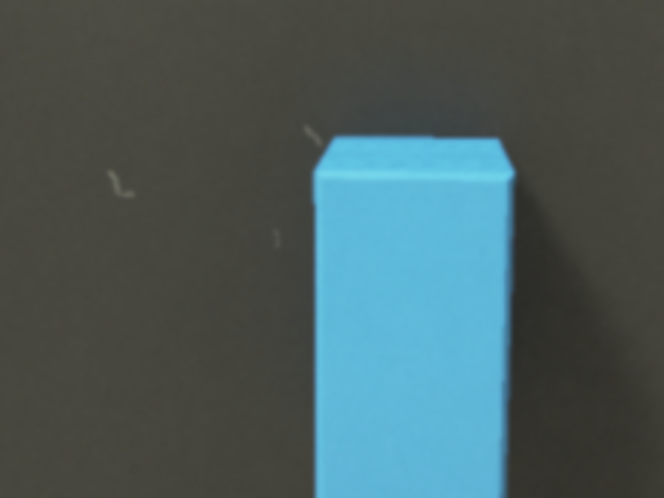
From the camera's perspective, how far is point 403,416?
0.581 feet

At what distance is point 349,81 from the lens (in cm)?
20.6

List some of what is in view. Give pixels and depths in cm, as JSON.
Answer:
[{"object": "block", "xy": [411, 334], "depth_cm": 17.4}]

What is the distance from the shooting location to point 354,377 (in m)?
0.176

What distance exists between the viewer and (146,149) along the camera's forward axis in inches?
8.35

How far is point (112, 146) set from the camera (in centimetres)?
21.3

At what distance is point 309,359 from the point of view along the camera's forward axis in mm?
219
